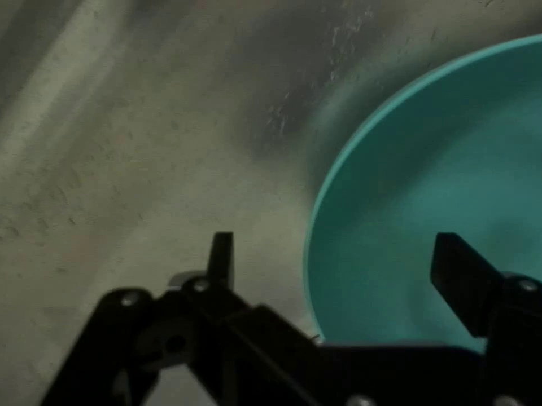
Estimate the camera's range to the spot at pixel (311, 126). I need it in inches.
Approx. 8.2 inches.
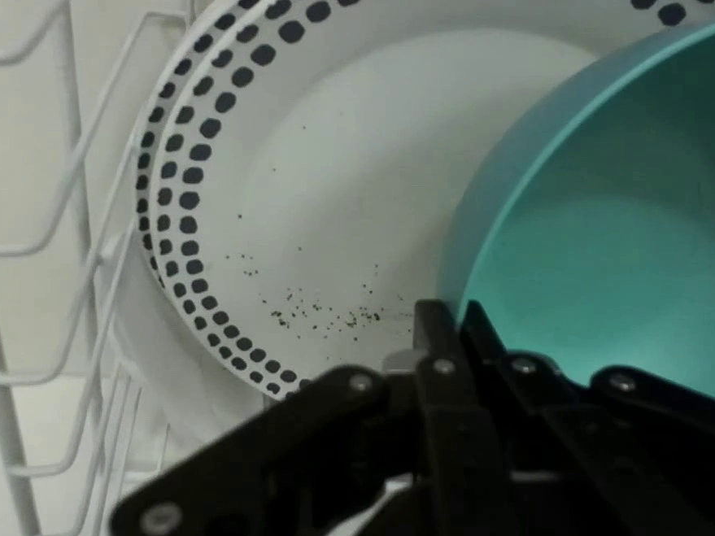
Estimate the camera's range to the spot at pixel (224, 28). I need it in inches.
Approx. 9.3 inches.
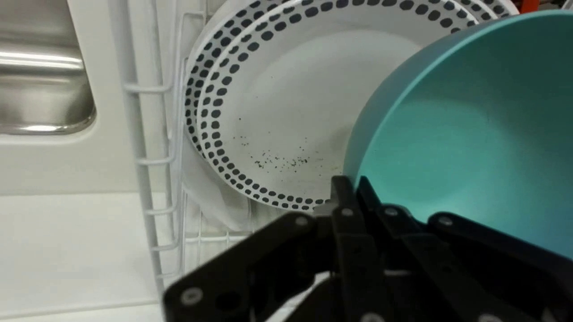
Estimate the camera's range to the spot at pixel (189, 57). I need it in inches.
Approx. 11.4 inches.
